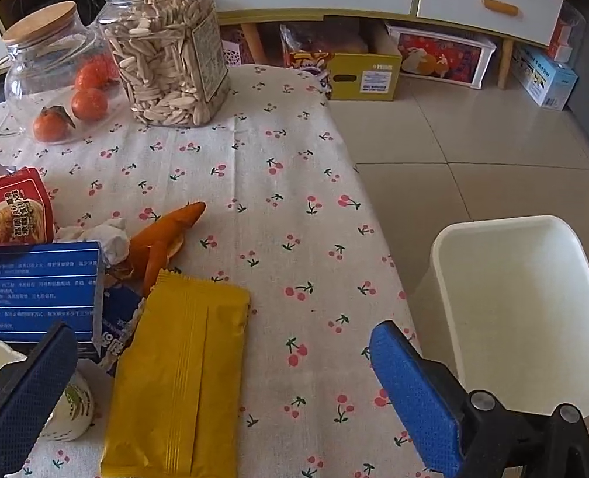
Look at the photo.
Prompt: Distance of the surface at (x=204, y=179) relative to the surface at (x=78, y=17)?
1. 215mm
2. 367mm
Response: 1.

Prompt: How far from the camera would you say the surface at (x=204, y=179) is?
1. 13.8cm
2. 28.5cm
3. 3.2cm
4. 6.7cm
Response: 2.

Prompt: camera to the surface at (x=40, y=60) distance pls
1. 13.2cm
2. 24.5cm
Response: 2.

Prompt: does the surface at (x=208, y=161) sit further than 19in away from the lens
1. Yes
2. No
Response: 2.

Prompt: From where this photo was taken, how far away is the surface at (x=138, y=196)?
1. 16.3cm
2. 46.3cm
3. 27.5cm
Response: 3.

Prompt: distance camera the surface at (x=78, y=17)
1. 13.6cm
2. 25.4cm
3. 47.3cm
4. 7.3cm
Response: 2.

